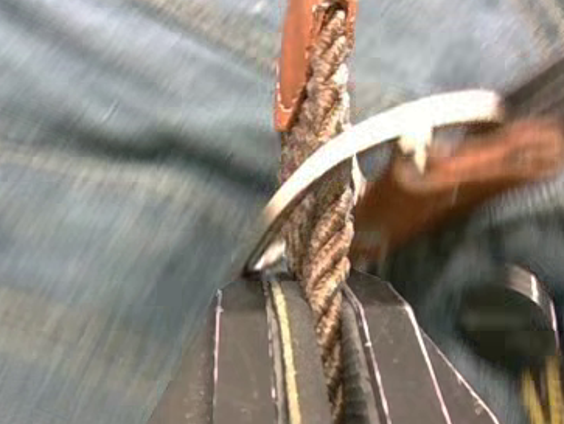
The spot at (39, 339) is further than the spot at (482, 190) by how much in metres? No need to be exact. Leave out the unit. 0.02
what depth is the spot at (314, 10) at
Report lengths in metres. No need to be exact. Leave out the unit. 0.09
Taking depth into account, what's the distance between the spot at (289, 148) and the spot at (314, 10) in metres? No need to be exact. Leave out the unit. 0.02
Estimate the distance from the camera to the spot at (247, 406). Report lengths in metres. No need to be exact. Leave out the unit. 0.06
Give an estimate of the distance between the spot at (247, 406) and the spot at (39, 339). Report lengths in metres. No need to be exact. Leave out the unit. 0.08
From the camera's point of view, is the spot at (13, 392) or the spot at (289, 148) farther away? spot at (13, 392)
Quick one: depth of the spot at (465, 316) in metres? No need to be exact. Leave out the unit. 0.11
